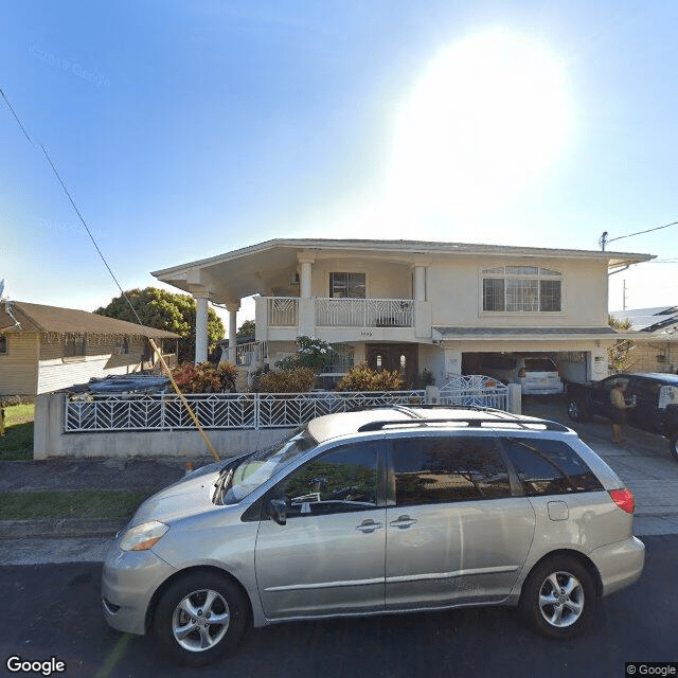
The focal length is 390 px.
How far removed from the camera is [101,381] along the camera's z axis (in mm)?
9930

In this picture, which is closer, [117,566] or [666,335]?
[117,566]

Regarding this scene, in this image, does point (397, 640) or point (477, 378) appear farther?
point (477, 378)

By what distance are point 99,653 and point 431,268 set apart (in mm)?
11239

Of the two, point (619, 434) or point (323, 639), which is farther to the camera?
point (619, 434)

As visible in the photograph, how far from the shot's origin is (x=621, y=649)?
9.09ft

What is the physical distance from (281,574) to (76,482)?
190 inches

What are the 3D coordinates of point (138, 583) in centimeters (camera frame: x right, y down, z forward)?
(-133, 161, 260)

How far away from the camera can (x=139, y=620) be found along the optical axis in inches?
103

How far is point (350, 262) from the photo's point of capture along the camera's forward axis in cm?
1287

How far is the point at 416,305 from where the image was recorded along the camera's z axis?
1162cm

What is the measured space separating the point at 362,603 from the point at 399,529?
0.57 m

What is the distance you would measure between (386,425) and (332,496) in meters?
0.68

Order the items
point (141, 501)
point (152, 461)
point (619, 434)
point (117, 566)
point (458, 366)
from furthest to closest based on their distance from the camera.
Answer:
point (458, 366) > point (619, 434) > point (152, 461) > point (141, 501) > point (117, 566)

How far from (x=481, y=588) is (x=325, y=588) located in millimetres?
1132

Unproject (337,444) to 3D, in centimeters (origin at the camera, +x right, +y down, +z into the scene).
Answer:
(-1, 80, 298)

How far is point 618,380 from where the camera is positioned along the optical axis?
29.8 ft

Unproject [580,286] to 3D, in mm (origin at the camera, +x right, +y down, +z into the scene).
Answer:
(7739, -1684, 12648)

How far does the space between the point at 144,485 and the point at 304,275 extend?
705 centimetres

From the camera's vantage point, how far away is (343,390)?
789 centimetres

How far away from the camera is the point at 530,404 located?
40.2 ft

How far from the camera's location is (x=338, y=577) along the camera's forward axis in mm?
2701

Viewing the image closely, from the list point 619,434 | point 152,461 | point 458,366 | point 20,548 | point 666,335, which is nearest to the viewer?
point 20,548
